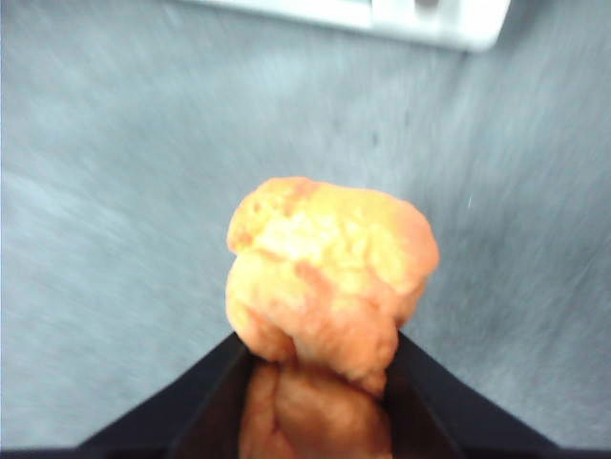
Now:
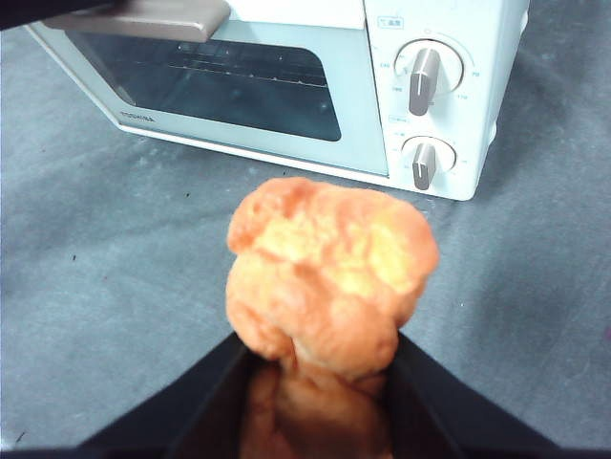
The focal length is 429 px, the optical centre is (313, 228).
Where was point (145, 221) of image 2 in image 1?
[29, 97]
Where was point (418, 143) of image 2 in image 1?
out of view
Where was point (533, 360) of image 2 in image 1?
[566, 274]
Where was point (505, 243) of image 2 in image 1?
[533, 114]
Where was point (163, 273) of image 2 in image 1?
[56, 170]
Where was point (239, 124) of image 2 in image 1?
out of view
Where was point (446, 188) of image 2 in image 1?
[458, 27]
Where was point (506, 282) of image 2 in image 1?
[533, 169]
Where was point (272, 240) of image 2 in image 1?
moved
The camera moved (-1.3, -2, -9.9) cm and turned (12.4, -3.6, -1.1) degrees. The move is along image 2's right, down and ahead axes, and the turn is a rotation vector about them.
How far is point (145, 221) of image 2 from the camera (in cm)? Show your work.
In image 1: (29, 97)
Lens distortion: small
With the camera's turn undone = (29, 97) rotated by (-12.4, 3.6, 1.1) degrees = (78, 192)
Parallax in x = 78 - 145 = -67 px
Pixels from centre = 78 - 313 = -235 px
Depth = (focal length × move right - pixels from centre × move ahead) / parallax = (429 × (-1.3) - (-235) × (-9.9)) / (-67) = (-557.7 - 2326.5) / (-67) = -2884.2 / (-67) = 43.0 cm
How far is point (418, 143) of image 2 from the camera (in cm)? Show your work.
In image 1: out of view, so can't triangulate
Estimated depth ≈ 28.7 cm
